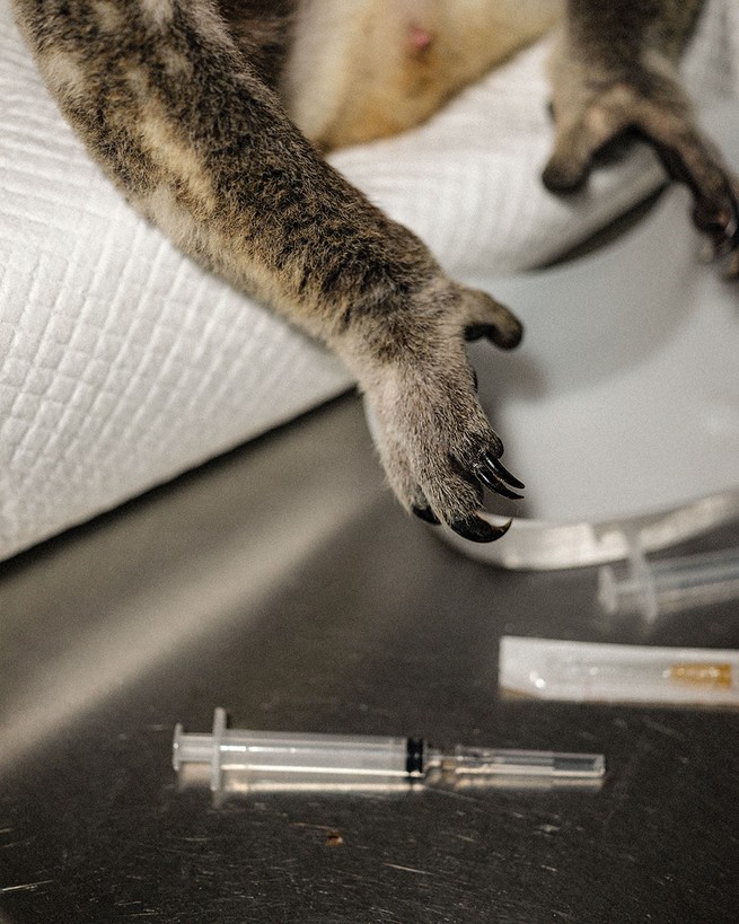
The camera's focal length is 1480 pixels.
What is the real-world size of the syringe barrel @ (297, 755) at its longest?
0.073 metres
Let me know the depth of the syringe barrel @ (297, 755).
0.434 metres
